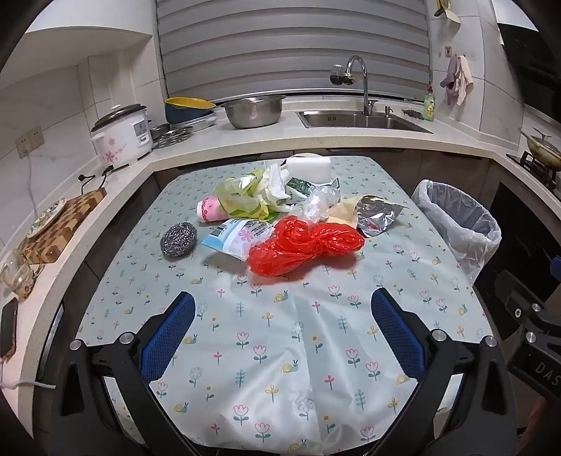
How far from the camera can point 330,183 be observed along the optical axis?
0.478 m

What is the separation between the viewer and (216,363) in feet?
0.693

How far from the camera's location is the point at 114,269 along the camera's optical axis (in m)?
0.351

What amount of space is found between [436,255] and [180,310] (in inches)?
14.61

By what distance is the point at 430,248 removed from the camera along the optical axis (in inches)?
12.20

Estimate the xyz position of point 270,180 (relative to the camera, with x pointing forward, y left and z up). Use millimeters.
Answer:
(393, 20, 88)

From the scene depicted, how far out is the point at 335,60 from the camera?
921mm

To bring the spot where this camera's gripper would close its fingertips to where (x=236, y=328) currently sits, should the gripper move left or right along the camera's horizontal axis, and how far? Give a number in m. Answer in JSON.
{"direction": "left", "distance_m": 0.057}

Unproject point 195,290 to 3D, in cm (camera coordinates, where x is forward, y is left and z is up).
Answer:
(30.0, 13.0, -9.5)

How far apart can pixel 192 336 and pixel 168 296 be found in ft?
0.290

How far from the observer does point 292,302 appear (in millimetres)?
272

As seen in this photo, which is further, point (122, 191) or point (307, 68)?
point (307, 68)

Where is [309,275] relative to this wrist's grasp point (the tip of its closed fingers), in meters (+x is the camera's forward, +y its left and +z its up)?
(0.176, -0.041, -0.033)

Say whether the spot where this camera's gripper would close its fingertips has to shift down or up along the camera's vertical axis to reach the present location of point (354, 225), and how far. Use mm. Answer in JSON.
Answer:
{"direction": "up", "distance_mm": 38}

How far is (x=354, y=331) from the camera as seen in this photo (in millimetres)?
227

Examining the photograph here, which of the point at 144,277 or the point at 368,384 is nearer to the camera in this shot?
the point at 368,384

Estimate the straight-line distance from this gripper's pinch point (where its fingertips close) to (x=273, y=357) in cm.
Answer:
14.2

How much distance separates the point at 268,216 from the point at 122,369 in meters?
0.377

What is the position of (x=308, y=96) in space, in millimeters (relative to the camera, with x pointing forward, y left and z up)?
(1060, -153, 742)

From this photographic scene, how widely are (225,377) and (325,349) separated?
118mm

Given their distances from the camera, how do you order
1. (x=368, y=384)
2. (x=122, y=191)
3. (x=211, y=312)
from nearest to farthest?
(x=368, y=384) → (x=211, y=312) → (x=122, y=191)

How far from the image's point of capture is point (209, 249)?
374 mm

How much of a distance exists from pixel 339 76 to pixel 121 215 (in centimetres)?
97.2

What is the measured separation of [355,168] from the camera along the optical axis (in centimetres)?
57.5

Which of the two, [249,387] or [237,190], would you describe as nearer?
[249,387]

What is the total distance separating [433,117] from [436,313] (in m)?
1.260

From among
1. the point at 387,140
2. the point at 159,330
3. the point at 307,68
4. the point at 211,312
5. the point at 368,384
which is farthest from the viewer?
the point at 307,68
